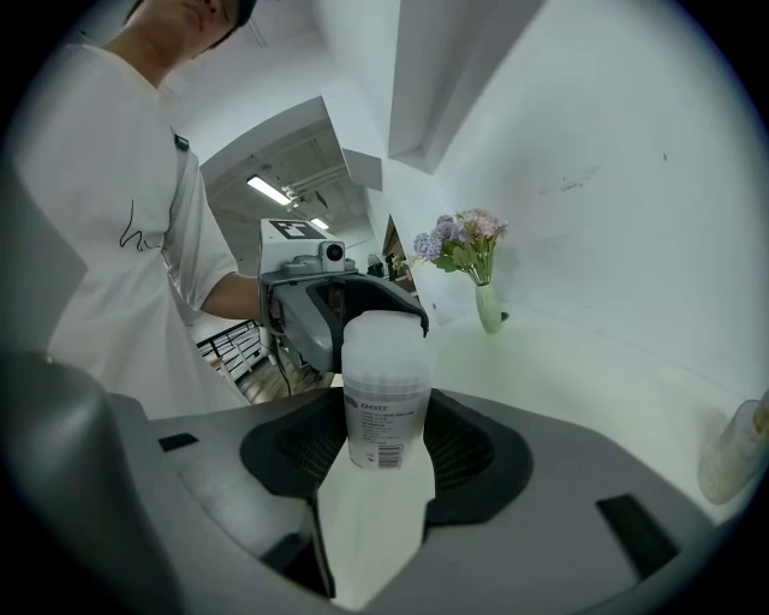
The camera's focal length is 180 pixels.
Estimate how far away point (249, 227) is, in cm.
352.6
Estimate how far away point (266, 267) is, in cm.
15.1
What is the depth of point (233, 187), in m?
2.182
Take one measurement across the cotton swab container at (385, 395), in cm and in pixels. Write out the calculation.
True size ≈ 4.0 cm
Edge pixels: (344, 391), (431, 386)
Size in the image = √((431 - 344)² + (391 - 386)²) = 87 px
